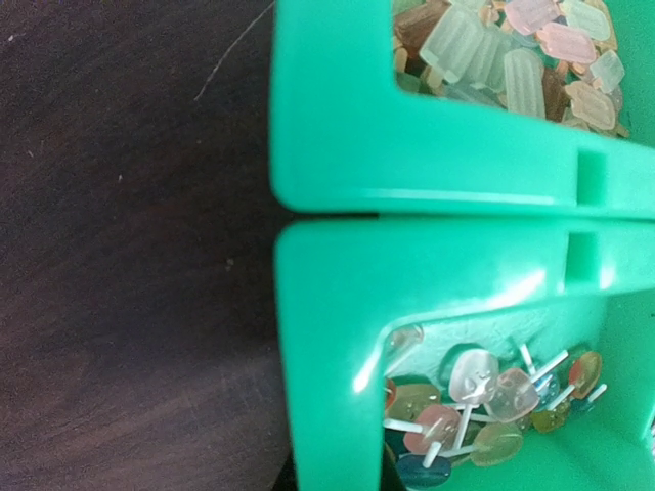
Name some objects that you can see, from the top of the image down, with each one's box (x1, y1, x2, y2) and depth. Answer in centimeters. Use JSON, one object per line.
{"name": "green plastic bin", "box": [271, 0, 655, 218], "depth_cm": 3.2}
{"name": "miniature popsicle charm", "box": [394, 0, 450, 58], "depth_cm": 9.6}
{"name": "miniature popsicle charm", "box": [420, 5, 484, 83], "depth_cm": 9.7}
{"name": "miniature popsicle charm", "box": [537, 23, 597, 63], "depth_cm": 10.1}
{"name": "miniature popsicle charm", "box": [505, 48, 545, 118], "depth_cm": 10.2}
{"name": "miniature popsicle charm", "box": [590, 50, 625, 94], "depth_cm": 10.4}
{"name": "miniature popsicle charm", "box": [565, 81, 616, 130], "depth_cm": 10.4}
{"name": "miniature lollipop", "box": [449, 349, 499, 449], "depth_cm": 12.1}
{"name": "miniature lollipop", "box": [386, 384, 441, 421], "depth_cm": 11.8}
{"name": "miniature lollipop", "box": [571, 384, 608, 413], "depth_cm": 13.3}
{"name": "miniature lollipop", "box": [530, 400, 570, 434], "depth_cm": 13.2}
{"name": "miniature lollipop", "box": [403, 405, 462, 467], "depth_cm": 11.8}
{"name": "miniature lollipop", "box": [442, 423, 523, 466], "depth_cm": 12.3}
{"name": "miniature lollipop", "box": [396, 455, 451, 490], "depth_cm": 11.3}

